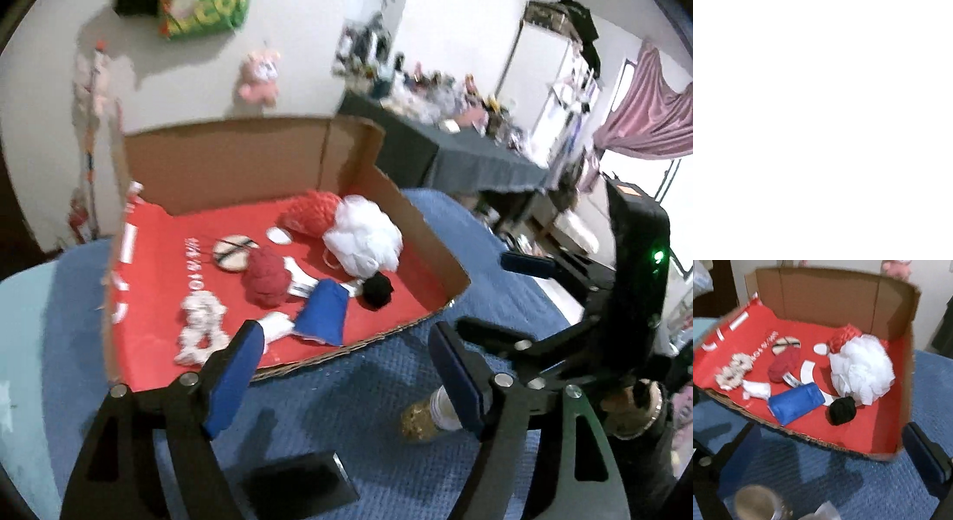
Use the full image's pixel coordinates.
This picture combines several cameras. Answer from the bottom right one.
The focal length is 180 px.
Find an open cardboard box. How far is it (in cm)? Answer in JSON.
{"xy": [830, 293], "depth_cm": 33.6}
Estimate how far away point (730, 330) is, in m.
0.33
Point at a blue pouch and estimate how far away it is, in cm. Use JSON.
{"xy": [797, 403], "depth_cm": 24.2}
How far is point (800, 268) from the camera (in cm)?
31.3
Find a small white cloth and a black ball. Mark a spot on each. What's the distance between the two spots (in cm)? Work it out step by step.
Small white cloth: at (756, 390), depth ≈ 24.8 cm
Black ball: at (842, 411), depth ≈ 22.4 cm
Gap in the image plane ≈ 12.7 cm
Depth gap = 24.8 − 22.4 = 2.4 cm
Distance = √(gap in the image plane² + depth gap²) = √(12.7² + 2.4²) = 12.9 cm
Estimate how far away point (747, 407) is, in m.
0.24
